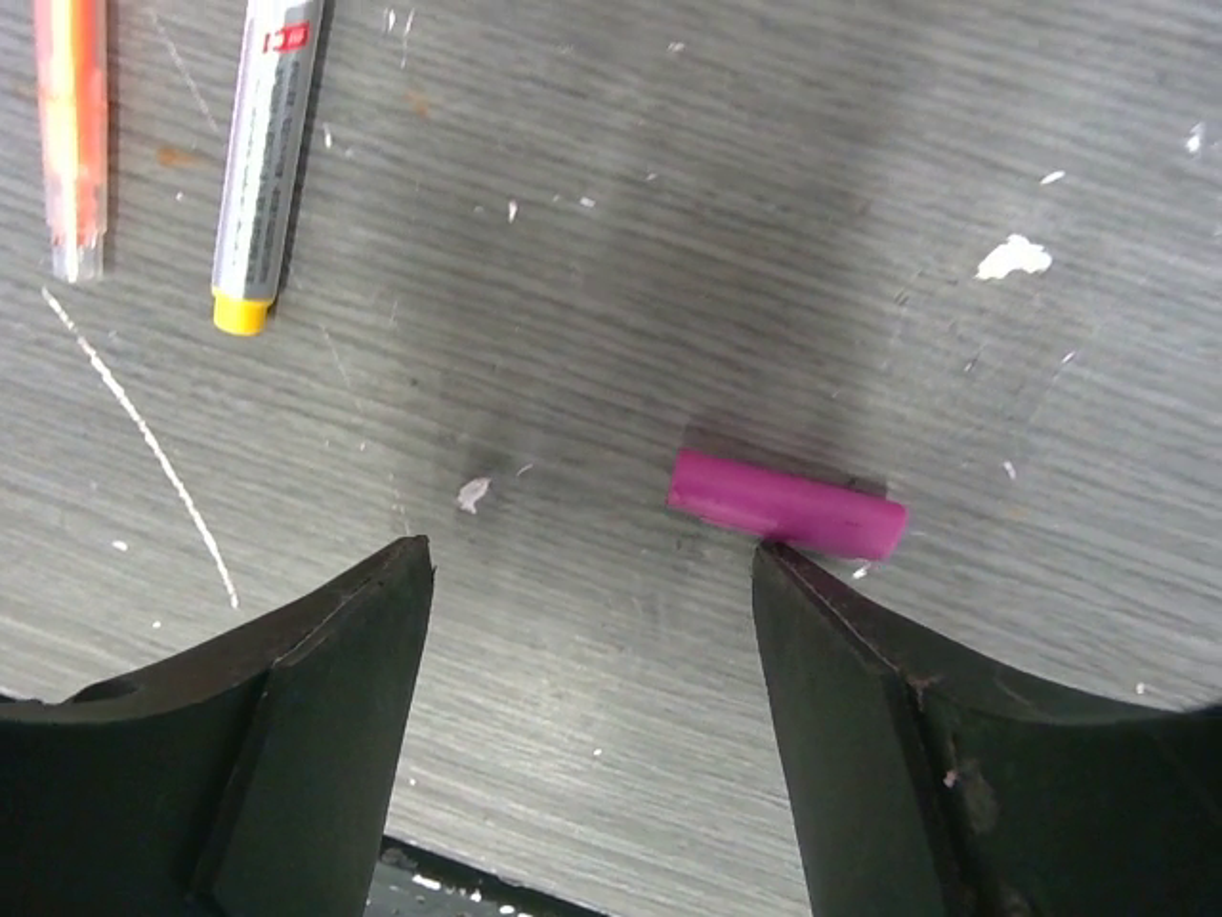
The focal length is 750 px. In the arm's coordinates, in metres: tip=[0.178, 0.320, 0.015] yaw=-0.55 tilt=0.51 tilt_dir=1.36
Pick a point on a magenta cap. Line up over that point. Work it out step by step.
Magenta cap: pixel (770, 505)
Spot straight below the gripper: (595, 542)
Gap right in the image ≈ 0.035 m
Gap up in the image ≈ 0.014 m
Image right, in the arm's axes = (cos(yaw), sin(yaw)) = (cos(-0.55), sin(-0.55)) = (0.853, -0.523)
Image up, in the arm's axes = (-sin(yaw), cos(yaw)) = (0.523, 0.853)
Move = gap right · image right + gap up · image up = 0.035 · (0.853, -0.523) + 0.014 · (0.523, 0.853) = (0.037, -0.006) m
New position = tip + move = (0.178, 0.320) + (0.037, -0.006) = (0.215, 0.314) m
Distance to move = √(0.037² + (-0.006)²) = 0.037 m
Lined up before moving (within 0.02 m)? 0.037 ≥ 0.02, so no
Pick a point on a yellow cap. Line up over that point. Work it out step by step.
Yellow cap: pixel (239, 316)
Spot straight below the gripper: (595, 542)
Gap right in the image ≈ -0.064 m
Gap up in the image ≈ 0.047 m
Image right, in the arm's axes = (cos(yaw), sin(yaw)) = (cos(-0.55), sin(-0.55)) = (0.853, -0.523)
Image up, in the arm's axes = (-sin(yaw), cos(yaw)) = (0.523, 0.853)
Move = gap right · image right + gap up · image up = -0.064 · (0.853, -0.523) + 0.047 · (0.523, 0.853) = (-0.030, 0.074) m
New position = tip + move = (0.178, 0.320) + (-0.030, 0.074) = (0.148, 0.394) m
Distance to move = √((-0.030)² + 0.074²) = 0.080 m
Lined up before moving (within 0.02 m)? 0.080 ≥ 0.02, so no
